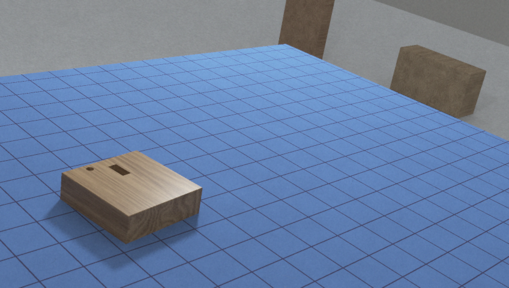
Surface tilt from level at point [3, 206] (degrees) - 0 deg
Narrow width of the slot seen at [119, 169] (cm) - 1 centimetre
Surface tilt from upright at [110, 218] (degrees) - 0 deg
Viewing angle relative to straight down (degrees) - 66 deg
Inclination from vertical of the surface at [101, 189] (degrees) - 90 deg
